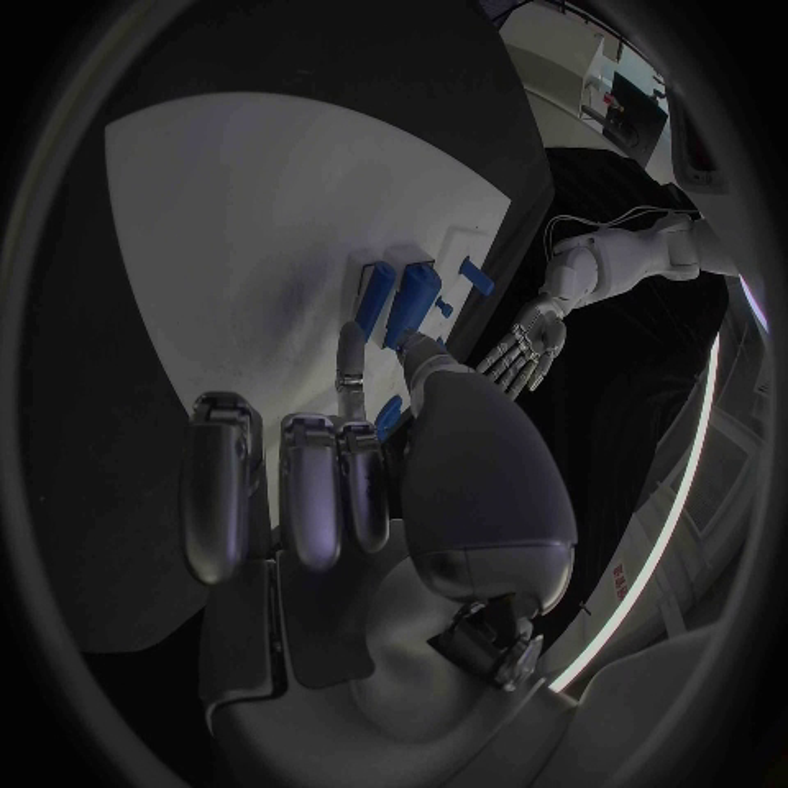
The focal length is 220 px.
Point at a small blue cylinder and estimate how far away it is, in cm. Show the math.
Location: (419, 286)
Edge pixels: (395, 301), (426, 312)
Size in the image = sqrt((426 - 395)**2 + (312 - 301)**2) = 33 px
Actual size ~ 2.4 cm
Distance = focal length * actual size / size in the image = 220 * 2.4 / 33 = 16.0 cm
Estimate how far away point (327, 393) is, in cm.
20.1
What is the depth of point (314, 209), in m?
0.09
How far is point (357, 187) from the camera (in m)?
0.10
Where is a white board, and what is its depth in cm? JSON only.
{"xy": [247, 225], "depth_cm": 7.3}
